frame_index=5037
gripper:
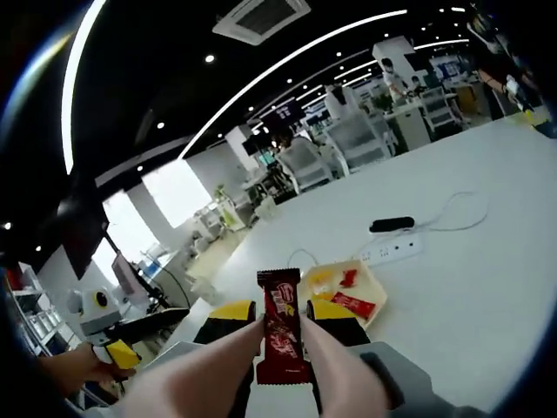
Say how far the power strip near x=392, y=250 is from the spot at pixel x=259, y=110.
614.8 centimeters
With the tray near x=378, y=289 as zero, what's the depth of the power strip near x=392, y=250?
7.8 centimeters
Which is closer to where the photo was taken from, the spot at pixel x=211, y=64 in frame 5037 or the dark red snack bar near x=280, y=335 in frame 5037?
The dark red snack bar near x=280, y=335 in frame 5037
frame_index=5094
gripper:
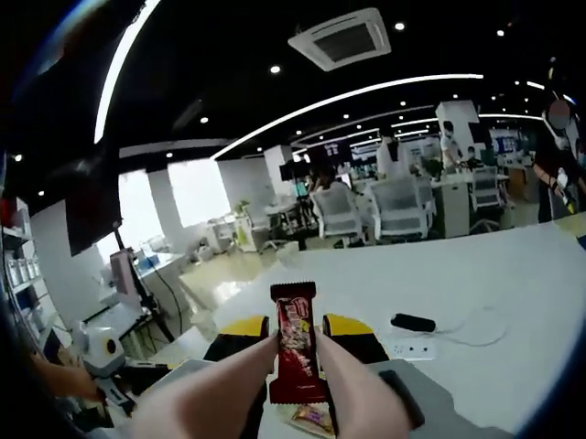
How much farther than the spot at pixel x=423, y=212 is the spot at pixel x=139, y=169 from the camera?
202.9 centimeters
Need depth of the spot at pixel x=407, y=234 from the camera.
150.1 centimeters
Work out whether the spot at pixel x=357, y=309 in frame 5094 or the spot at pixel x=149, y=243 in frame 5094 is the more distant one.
The spot at pixel x=149, y=243 in frame 5094
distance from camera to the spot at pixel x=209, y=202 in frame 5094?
496.6 centimeters
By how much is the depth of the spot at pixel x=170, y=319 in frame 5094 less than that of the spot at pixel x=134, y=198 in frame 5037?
166.4 centimeters
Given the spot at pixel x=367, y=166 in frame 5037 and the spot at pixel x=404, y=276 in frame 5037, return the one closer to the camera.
The spot at pixel x=404, y=276 in frame 5037
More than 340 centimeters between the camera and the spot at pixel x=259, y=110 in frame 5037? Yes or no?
Yes
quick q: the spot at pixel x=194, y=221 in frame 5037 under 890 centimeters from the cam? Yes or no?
Yes
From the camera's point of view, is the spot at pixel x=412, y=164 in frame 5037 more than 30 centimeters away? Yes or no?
Yes
